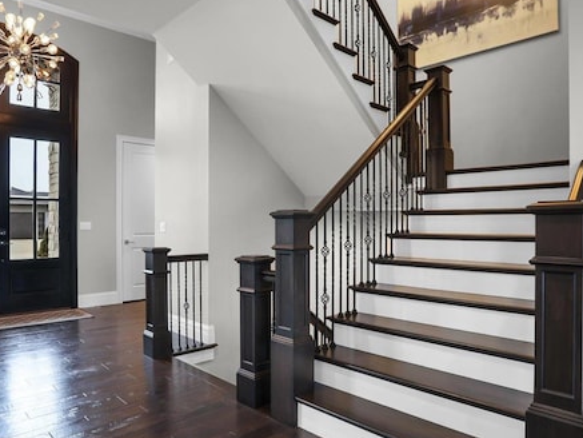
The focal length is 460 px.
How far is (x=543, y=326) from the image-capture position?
1.81 metres

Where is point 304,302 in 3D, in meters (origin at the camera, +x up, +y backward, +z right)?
(-0.50, -2.75, 0.07)

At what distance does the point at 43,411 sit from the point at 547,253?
115 inches

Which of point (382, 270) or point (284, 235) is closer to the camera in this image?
point (284, 235)

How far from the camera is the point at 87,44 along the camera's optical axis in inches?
248

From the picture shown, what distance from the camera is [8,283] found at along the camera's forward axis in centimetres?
558

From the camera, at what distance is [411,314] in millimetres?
2992

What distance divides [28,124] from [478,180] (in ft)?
17.7

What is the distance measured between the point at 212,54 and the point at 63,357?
118 inches

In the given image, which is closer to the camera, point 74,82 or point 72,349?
point 72,349

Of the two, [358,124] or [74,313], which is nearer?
[358,124]

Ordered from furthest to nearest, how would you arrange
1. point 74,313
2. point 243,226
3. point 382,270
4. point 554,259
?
1. point 74,313
2. point 243,226
3. point 382,270
4. point 554,259

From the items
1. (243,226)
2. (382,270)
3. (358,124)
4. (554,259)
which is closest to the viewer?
(554,259)

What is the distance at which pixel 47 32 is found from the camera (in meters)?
5.90

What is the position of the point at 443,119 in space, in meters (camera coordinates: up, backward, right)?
(0.86, -4.05, 1.31)

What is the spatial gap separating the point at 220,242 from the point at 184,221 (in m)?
0.50

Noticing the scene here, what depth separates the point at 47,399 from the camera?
2942 millimetres

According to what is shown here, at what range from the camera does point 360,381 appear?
265 centimetres

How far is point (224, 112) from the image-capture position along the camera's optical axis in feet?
15.1

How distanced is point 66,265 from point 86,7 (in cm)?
380

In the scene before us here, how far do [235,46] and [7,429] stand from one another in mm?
3178

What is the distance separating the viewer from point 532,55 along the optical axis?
4.63 meters

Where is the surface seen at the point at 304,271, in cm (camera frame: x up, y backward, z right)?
(-32, -276, 7)
